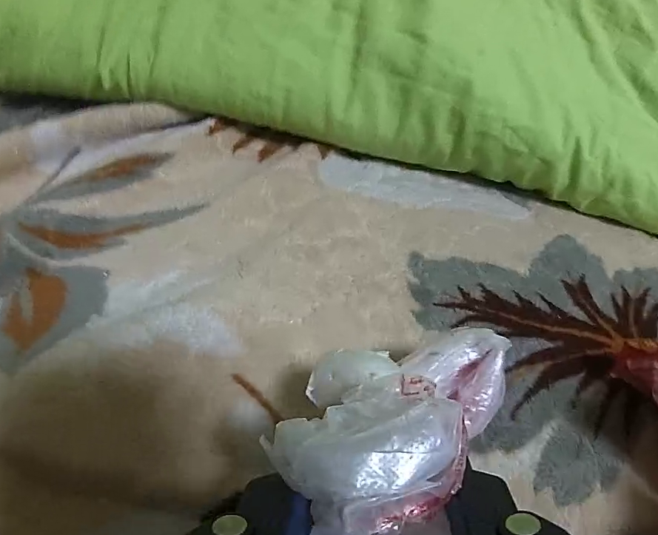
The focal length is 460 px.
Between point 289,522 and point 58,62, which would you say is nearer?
point 289,522

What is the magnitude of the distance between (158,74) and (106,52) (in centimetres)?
3.9

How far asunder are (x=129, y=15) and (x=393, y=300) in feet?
0.717

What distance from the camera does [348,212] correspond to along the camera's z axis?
8.26 inches

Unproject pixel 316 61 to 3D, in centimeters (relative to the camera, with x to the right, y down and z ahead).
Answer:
(-0.9, -10.9, 22.2)

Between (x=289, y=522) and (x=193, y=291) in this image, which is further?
(x=193, y=291)

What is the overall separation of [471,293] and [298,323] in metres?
0.075

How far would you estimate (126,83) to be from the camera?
23.0 cm

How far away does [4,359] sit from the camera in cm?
12.6

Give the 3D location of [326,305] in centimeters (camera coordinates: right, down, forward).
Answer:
(-0.1, 1.4, 16.8)

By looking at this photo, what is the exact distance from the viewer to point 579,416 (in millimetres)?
145

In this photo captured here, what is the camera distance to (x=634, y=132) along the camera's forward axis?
238mm

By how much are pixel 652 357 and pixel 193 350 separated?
0.529 ft

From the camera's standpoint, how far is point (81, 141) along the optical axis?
0.215 metres

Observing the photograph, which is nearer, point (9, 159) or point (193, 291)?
point (193, 291)

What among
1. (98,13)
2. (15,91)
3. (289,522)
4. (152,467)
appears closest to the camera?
(289,522)

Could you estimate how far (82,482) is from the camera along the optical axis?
10.1 centimetres

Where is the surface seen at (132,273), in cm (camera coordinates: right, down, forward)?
(-7.5, 0.1, 16.3)

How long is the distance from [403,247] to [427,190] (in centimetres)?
5.1

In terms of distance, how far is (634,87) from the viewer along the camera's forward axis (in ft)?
0.834

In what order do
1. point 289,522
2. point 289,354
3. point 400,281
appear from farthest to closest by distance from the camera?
point 400,281
point 289,354
point 289,522

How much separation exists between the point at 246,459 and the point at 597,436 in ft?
0.408

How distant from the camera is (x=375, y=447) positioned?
81 mm
